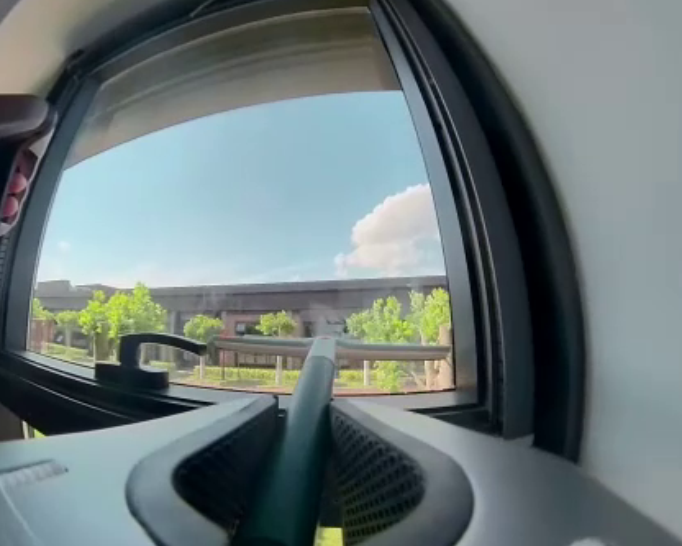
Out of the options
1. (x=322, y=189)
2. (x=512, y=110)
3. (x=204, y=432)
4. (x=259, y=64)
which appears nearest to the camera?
(x=204, y=432)

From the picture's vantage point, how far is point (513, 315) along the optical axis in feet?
0.600

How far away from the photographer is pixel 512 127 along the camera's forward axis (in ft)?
0.654

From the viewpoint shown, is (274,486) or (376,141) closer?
(274,486)

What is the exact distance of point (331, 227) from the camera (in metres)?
0.377

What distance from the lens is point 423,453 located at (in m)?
0.059

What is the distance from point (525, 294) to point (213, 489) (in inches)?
9.23

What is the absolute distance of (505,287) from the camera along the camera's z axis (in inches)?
7.39

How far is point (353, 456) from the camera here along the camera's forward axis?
79 millimetres

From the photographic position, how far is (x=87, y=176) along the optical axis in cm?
41.1

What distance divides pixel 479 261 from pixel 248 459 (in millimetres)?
222

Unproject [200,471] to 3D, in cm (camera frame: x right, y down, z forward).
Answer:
(-3.7, 5.5, 5.0)

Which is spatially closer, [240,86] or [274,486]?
[274,486]

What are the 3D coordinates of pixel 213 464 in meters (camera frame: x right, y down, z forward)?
(-0.036, 0.057, 0.055)

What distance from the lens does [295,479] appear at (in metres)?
0.071

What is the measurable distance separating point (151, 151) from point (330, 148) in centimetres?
39.2

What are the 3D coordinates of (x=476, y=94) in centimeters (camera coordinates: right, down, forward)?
(15.2, -19.3, 22.5)

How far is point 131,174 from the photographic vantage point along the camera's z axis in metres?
0.403

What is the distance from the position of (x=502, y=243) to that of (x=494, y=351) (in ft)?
0.300

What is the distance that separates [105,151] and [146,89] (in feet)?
0.675

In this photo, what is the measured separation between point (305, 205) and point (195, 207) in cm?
20.1

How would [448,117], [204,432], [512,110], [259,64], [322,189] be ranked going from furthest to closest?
[259,64] → [322,189] → [448,117] → [512,110] → [204,432]

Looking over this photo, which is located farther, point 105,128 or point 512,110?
point 105,128
